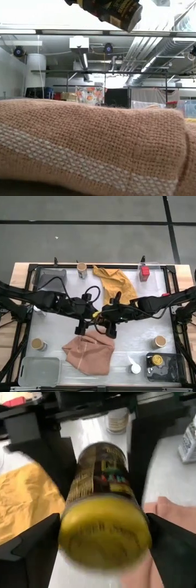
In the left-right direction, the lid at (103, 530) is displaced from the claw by 0.003 metres to the left.
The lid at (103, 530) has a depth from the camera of 0.083 metres.
